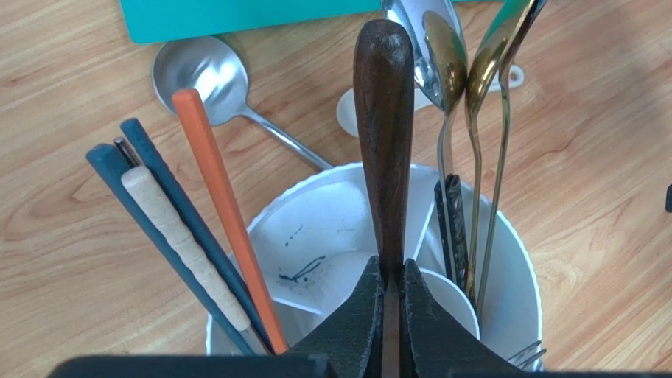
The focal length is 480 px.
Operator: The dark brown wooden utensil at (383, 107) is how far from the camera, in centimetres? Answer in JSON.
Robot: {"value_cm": 9.9}
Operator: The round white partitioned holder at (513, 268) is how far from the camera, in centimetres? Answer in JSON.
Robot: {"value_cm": 22.1}
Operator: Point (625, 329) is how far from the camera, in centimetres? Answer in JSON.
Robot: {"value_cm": 32.2}
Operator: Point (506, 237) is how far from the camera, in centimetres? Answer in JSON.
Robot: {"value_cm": 21.6}
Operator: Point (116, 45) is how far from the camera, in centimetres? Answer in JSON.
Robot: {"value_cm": 28.9}
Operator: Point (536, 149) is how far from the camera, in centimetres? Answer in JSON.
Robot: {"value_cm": 32.0}
